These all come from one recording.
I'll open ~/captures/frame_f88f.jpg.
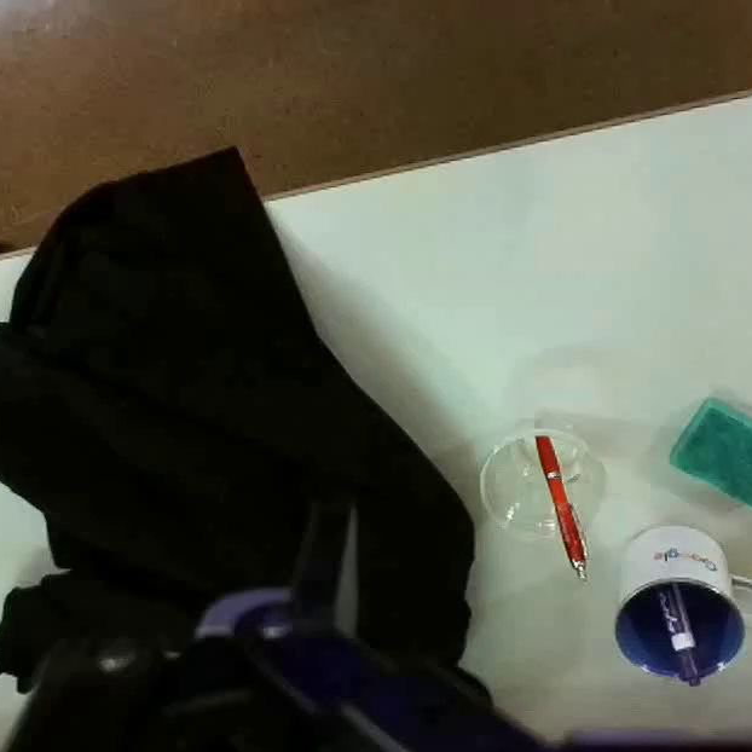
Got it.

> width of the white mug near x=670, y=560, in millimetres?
The span of the white mug near x=670, y=560 from edge to edge is 90 mm.
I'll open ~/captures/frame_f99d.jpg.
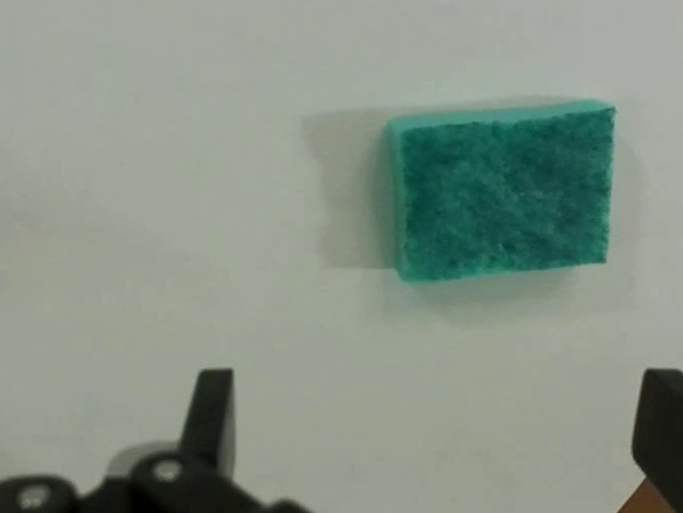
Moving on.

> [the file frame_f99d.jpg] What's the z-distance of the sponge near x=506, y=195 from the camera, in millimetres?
Relative to the camera, the sponge near x=506, y=195 sits at a depth of 276 mm.
